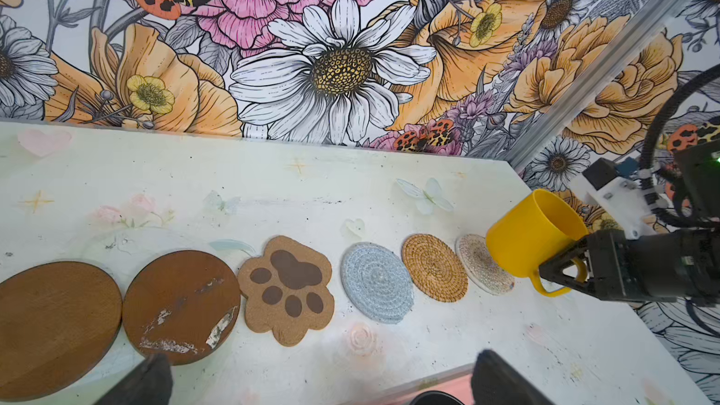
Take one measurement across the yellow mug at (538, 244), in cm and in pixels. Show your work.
Physical size ~ 11.8 cm
Edges: (518, 277), (566, 203)
Size in the image = sqrt((566 - 518)**2 + (277 - 203)**2) = 88 px
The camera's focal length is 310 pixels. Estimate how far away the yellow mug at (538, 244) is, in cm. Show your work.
Distance = focal length * physical size / size in the image = 310 * 11.8 / 88 = 41.6 cm
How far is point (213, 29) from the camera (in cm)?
41.1
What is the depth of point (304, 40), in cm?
45.4
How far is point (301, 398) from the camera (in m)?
0.302
